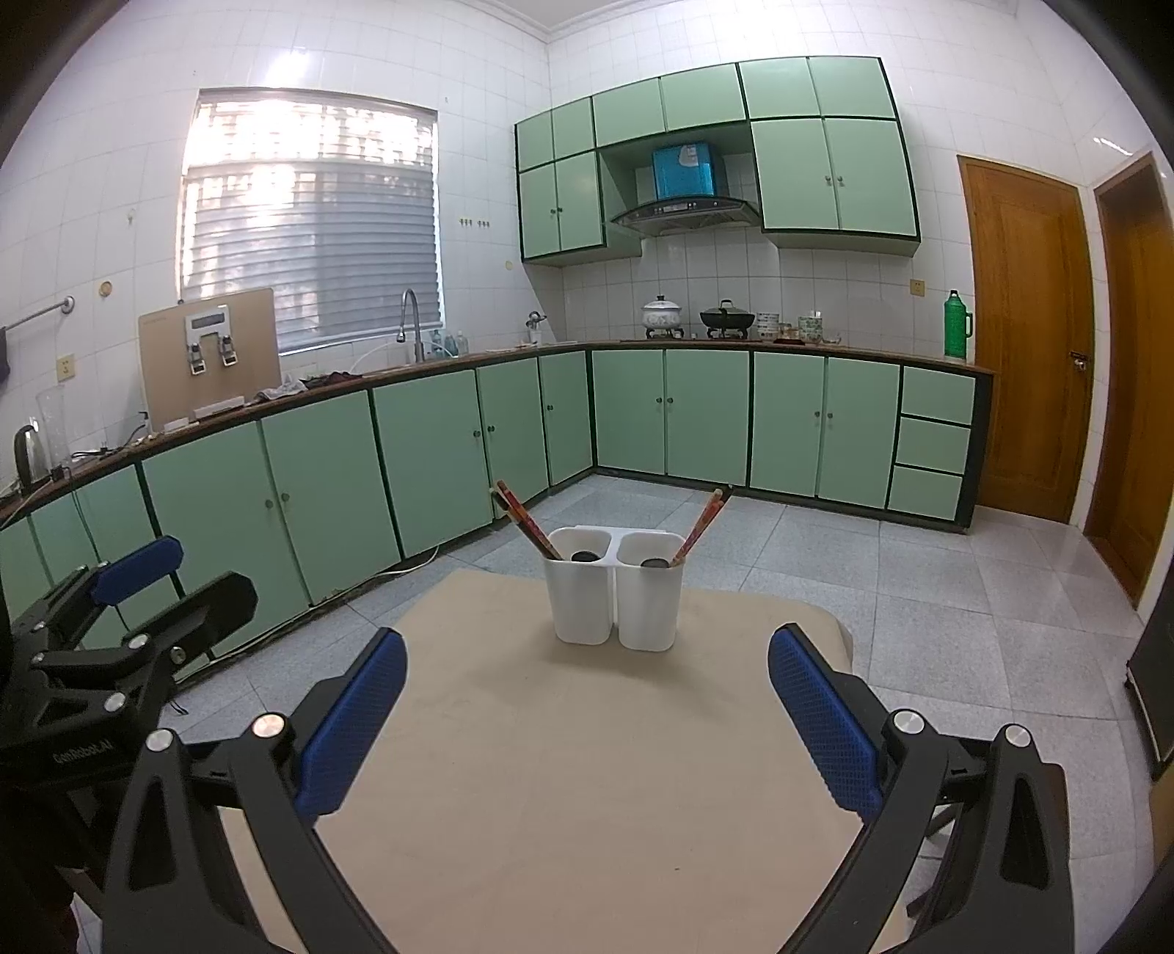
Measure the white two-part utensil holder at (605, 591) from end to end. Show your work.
Actual span ≈ 14.2 cm
Opposite edges: (546, 579), (680, 593)
Span in pixels = √((680 - 546)² + (593 - 579)²) = 135 px
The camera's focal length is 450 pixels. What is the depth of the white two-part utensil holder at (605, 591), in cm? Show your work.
Depth = focal length × actual span / span in pixels = 450 × 14.2 / 135 = 47.3 cm
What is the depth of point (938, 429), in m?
1.532
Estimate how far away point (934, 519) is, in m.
1.661
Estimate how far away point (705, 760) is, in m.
0.342
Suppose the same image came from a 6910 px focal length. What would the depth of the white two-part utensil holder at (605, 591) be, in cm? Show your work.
Depth = focal length × actual span / span in pixels = 6910 × 14.2 / 135 = 726.8 cm
